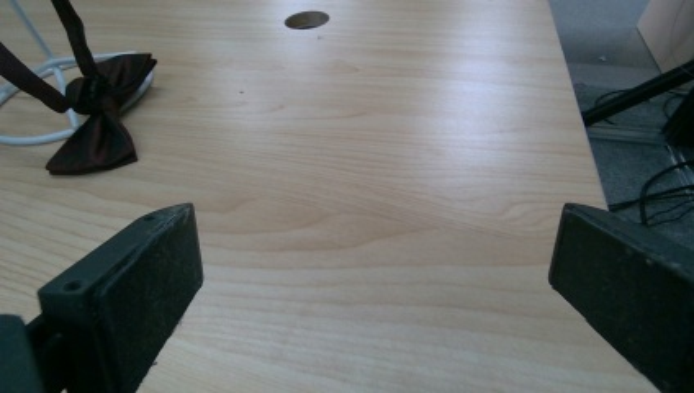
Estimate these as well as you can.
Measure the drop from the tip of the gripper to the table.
The drop is 6.9 cm.

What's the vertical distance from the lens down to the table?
The camera is at 15.7 cm.

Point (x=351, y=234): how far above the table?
Its height is 0.0 cm.

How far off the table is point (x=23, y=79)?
Its height is 5.9 cm.

